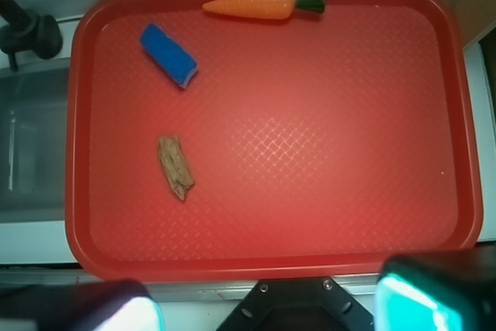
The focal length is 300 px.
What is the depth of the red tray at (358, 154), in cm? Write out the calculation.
True span ≈ 40.9 cm
Edges: (68, 136), (473, 125)
Apparent span = sqrt((473 - 68)^2 + (136 - 125)^2) = 405 px
Depth = focal length * true span / apparent span = 300 * 40.9 / 405 = 30.3 cm
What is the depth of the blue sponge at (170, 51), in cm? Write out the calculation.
True span ≈ 2.9 cm
Edges: (158, 65), (178, 44)
Apparent span = sqrt((178 - 158)^2 + (65 - 44)^2) = 29 px
Depth = focal length * true span / apparent span = 300 * 2.9 / 29 = 30.0 cm
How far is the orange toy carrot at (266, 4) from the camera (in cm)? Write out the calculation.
True span ≈ 12.6 cm
Edges: (204, 4), (325, 4)
Apparent span = 325 - 204 = 121 px
Depth = focal length * true span / apparent span = 300 * 12.6 / 121 = 31.2 cm
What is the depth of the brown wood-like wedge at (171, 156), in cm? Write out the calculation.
True span ≈ 6.0 cm
Edges: (163, 136), (185, 192)
Apparent span = sqrt((185 - 163)^2 + (192 - 136)^2) = 60 px
Depth = focal length * true span / apparent span = 300 * 6.0 / 60 = 30.0 cm
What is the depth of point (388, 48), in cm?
30.9
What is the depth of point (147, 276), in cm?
27.6
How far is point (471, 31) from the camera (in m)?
0.279
